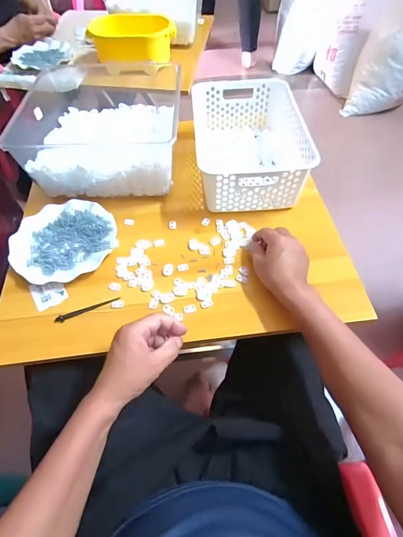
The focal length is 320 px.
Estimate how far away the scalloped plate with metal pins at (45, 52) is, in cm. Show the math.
Edge pixels: (11, 64), (70, 46)
Physical size ≈ 19.6 cm
Size in pixels = √((70 - 11)² + (64 - 46)²) = 62 px
Depth = focal length × physical size / size in pixels = 320 × 19.6 / 62 = 101.2 cm
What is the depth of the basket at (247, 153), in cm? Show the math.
Edge pixels: (255, 78), (255, 211)
Physical size ≈ 27.4 cm
Size in pixels = 211 - 78 = 133 px
Depth = focal length × physical size / size in pixels = 320 × 27.4 / 133 = 65.9 cm
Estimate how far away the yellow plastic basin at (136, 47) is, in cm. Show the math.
Edge pixels: (86, 35), (176, 35)
Physical size ≈ 26.3 cm
Size in pixels = 176 - 86 = 90 px
Depth = focal length × physical size / size in pixels = 320 × 26.3 / 90 = 93.5 cm
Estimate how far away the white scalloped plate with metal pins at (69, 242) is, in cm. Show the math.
Edge pixels: (8, 242), (117, 242)
Physical size ≈ 19.7 cm
Size in pixels = 117 - 8 = 109 px
Depth = focal length × physical size / size in pixels = 320 × 19.7 / 109 = 57.8 cm
